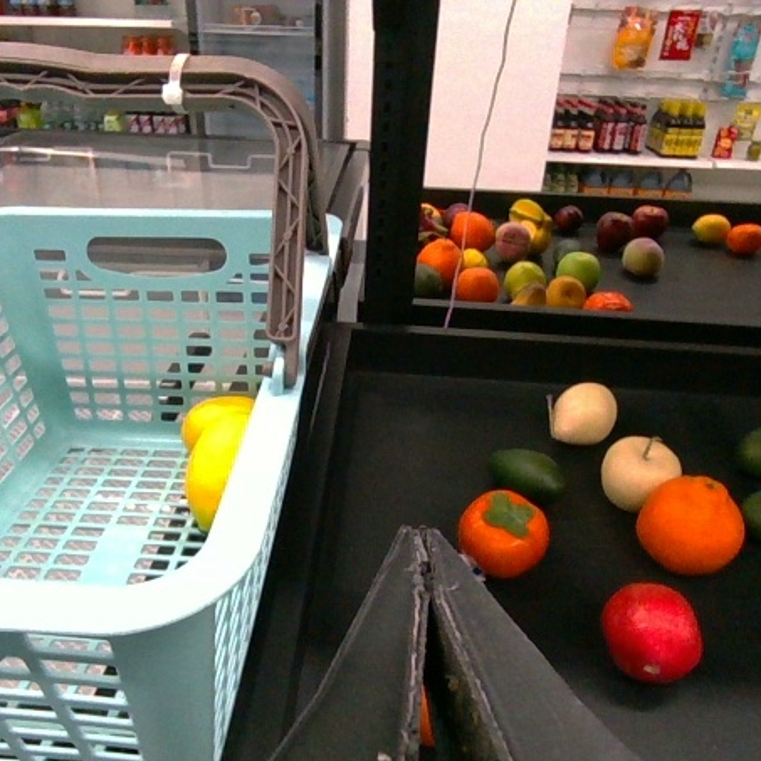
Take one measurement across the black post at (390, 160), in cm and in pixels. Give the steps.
Physical size ≈ 7.2 cm
Edges: (371, 160), (424, 162)
Size in pixels = sqrt((424 - 371)^2 + (162 - 160)^2) = 53 px
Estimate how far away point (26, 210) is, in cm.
49.2
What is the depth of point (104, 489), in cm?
50.3
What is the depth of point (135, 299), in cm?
52.1
